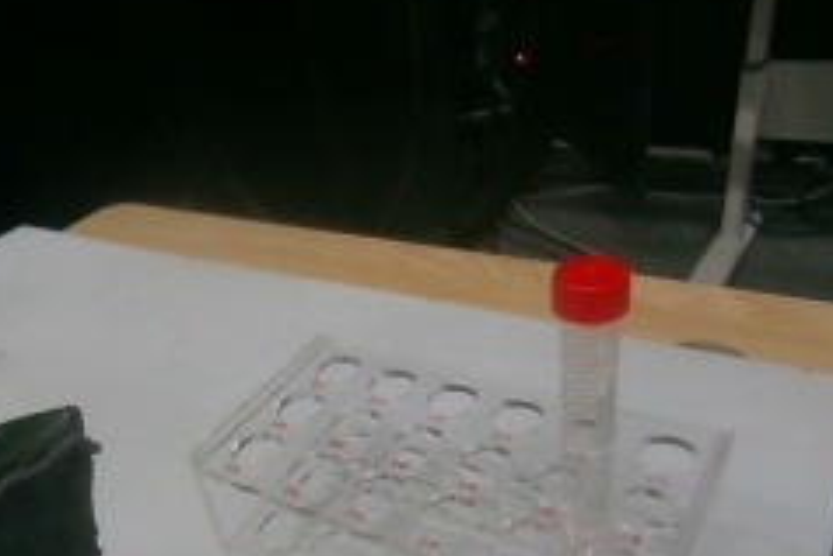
Q: The red cap near column 593, row 278: how wide?
A: 19 mm
